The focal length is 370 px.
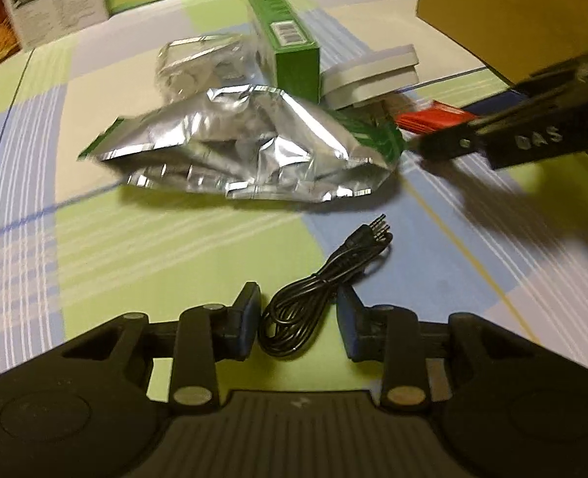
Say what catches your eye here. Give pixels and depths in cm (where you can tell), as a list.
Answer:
- crumpled silver foil bag (249, 151): 19.2 cm
- coiled black cable (307, 308)

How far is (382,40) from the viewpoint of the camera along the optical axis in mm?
311

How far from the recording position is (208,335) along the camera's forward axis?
3.50 inches

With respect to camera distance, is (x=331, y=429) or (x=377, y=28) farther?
(x=377, y=28)

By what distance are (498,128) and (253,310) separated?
12.9cm

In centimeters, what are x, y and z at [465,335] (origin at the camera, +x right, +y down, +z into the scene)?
(4.3, 2.5, 8.3)

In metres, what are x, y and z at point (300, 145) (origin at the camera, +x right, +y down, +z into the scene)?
(0.003, -0.050, 0.190)

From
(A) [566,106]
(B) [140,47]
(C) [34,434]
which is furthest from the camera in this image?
(B) [140,47]

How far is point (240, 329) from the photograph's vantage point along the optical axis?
10.9 cm

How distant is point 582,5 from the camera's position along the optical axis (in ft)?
0.534

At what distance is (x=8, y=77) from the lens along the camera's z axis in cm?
30.4

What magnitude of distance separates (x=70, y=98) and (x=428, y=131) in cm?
30.0

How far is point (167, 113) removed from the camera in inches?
7.39

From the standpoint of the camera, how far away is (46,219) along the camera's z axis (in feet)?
0.657

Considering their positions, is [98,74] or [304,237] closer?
[304,237]

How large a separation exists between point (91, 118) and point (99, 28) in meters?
0.204

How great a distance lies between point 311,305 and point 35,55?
17.71 inches

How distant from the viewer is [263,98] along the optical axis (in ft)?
0.629
